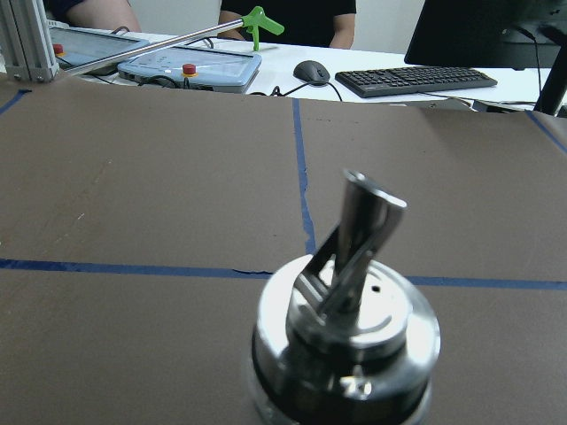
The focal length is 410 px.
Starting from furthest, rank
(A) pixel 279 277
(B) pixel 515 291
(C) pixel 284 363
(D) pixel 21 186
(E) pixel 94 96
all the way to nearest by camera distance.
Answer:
(E) pixel 94 96 > (D) pixel 21 186 > (B) pixel 515 291 > (A) pixel 279 277 > (C) pixel 284 363

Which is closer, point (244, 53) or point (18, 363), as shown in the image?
point (18, 363)

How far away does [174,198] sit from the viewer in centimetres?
42.5

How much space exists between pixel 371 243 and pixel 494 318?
0.975 feet

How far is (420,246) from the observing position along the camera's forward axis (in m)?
0.401

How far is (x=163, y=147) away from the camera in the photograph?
505mm

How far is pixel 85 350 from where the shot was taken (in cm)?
27.8

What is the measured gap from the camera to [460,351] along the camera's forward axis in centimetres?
30.6

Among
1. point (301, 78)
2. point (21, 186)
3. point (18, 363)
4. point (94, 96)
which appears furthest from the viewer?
point (301, 78)

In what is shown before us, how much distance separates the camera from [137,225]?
386mm

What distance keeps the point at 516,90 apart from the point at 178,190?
103.3 centimetres

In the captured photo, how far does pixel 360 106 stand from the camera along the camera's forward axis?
0.669 m

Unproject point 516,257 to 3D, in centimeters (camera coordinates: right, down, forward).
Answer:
(22.8, 4.5, 40.2)

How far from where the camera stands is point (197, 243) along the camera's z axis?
374 mm

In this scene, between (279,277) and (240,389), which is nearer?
(279,277)

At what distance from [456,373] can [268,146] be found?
0.345m

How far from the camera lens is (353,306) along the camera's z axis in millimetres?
107

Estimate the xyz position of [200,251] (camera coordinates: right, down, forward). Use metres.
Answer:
(-0.075, 0.036, 0.366)

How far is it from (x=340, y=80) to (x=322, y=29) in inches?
23.21

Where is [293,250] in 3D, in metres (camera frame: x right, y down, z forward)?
(0.008, 0.036, 0.379)

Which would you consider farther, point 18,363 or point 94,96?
point 94,96

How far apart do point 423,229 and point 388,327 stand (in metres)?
0.337

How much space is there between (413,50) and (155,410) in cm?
71.5
